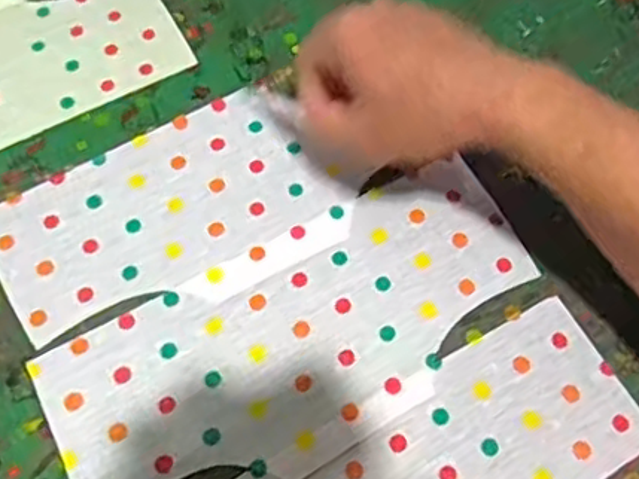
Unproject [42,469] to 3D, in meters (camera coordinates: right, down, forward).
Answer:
(-0.145, 0.120, 0.480)

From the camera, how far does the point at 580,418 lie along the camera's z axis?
1.556ft

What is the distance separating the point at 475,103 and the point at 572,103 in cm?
4.8

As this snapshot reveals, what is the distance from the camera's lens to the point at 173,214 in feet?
1.788

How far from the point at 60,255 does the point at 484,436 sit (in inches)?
10.89

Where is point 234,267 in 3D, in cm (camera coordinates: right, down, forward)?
(-5.0, 1.6, 52.7)

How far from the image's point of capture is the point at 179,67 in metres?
0.602

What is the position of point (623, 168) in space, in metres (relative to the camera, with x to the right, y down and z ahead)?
(0.146, -0.034, 0.389)

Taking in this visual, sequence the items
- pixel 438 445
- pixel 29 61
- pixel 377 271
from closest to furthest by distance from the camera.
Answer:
pixel 438 445, pixel 377 271, pixel 29 61

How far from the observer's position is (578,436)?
18.53 inches

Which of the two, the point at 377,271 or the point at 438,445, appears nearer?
the point at 438,445

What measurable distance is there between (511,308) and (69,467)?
0.261 meters

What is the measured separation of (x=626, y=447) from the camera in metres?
0.466

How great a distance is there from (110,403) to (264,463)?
93 millimetres

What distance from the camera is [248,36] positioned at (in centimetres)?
61.1

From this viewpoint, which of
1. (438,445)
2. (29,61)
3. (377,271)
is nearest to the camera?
(438,445)

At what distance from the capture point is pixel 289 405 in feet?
1.598

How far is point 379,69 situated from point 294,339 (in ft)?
0.558

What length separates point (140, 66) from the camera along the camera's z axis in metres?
0.600

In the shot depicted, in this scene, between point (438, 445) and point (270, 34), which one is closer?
point (438, 445)

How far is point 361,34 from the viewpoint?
447 mm

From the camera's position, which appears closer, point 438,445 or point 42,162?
point 438,445
